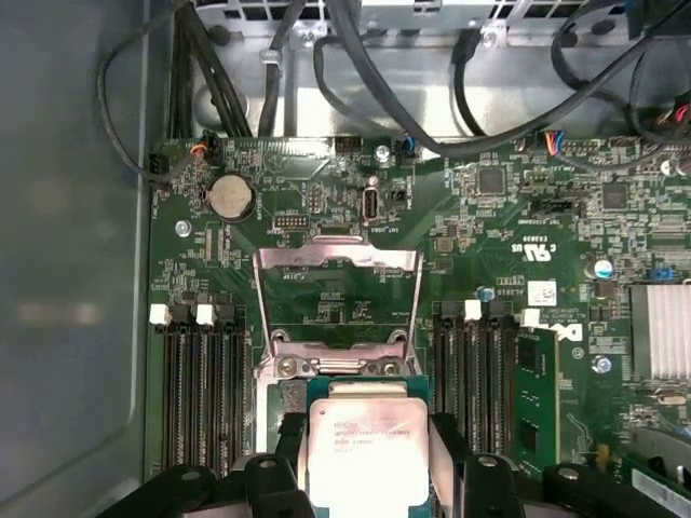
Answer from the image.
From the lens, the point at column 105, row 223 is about 6.8 in away.
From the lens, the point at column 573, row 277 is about 7.8 in away.
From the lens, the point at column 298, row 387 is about 7.6 in away.
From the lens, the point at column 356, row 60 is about 5.8 in away.
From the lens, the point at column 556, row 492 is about 4.0 in away.
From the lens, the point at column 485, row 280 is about 7.8 in away.
